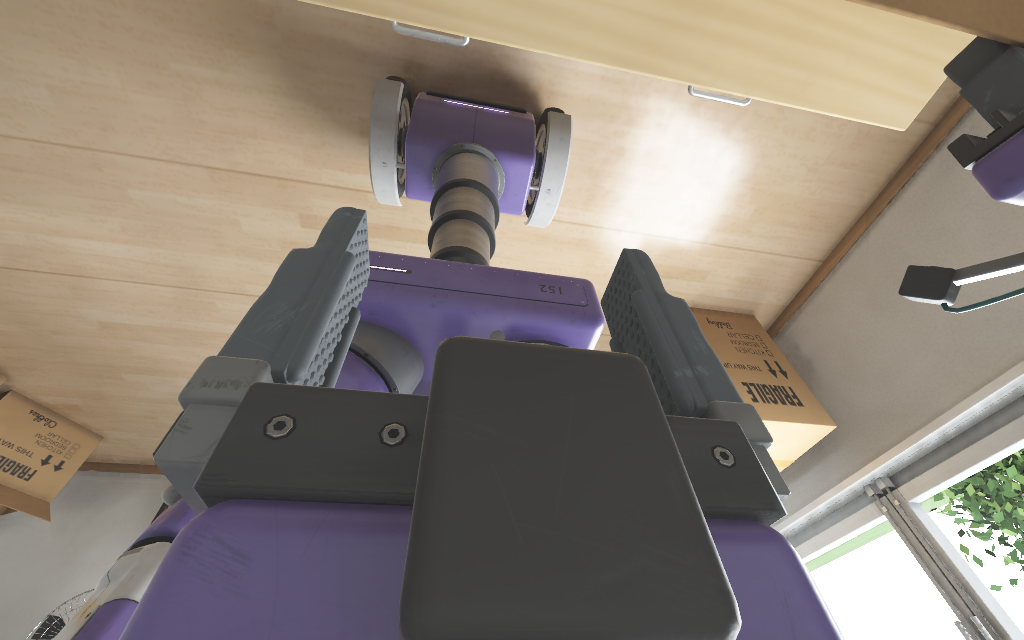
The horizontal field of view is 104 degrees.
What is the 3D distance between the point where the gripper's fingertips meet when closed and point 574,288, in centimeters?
38.4

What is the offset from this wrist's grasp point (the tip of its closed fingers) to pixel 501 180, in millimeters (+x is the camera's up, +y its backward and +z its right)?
(358, -937, -22)

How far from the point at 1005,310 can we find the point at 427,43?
1885 mm

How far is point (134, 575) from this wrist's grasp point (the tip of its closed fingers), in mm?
323

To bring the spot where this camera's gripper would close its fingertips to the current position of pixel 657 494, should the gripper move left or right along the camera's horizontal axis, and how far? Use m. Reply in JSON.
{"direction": "right", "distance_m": 0.022}

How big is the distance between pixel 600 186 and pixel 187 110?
1.40 m

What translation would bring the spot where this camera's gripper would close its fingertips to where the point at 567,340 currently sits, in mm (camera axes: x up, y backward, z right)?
(-49, -353, 77)

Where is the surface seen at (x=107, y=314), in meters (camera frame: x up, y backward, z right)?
(0.025, -1.823, -1.841)

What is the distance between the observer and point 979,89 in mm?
263

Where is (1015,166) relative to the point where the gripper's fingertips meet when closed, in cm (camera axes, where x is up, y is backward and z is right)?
(6.0, -6.0, 27.8)

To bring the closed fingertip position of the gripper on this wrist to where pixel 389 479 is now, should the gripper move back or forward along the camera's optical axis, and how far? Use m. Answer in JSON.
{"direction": "back", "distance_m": 0.095}

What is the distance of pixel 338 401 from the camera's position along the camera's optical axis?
0.229ft

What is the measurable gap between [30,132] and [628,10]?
1.93 meters

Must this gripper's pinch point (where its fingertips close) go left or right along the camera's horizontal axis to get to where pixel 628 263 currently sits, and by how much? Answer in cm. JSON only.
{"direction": "right", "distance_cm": 5.0}

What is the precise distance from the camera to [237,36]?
116.5cm

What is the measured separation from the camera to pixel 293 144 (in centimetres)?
136.8

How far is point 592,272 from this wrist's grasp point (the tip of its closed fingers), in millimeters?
1664

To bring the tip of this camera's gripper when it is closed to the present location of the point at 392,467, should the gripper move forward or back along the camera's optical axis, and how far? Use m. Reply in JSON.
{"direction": "back", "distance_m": 0.094}

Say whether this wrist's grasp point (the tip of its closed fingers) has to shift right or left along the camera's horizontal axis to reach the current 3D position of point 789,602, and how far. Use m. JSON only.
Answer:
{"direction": "right", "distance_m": 0.047}

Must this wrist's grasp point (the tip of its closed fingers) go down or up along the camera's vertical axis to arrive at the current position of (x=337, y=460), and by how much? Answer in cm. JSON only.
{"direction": "down", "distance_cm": 4.5}
